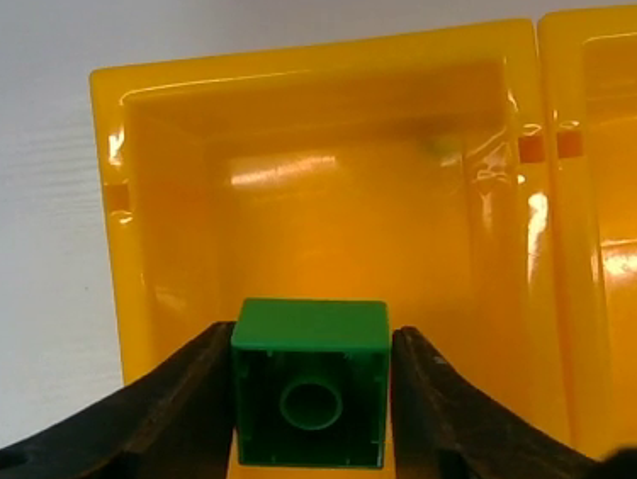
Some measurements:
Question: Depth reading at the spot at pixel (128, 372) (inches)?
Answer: Around 7.1 inches

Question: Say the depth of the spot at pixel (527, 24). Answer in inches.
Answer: Around 6.7 inches

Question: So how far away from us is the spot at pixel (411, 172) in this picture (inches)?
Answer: Around 9.8 inches

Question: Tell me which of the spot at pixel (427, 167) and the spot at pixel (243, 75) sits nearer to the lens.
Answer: The spot at pixel (243, 75)

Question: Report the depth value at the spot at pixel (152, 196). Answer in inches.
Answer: Around 7.5 inches

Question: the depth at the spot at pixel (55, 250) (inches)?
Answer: Around 10.3 inches

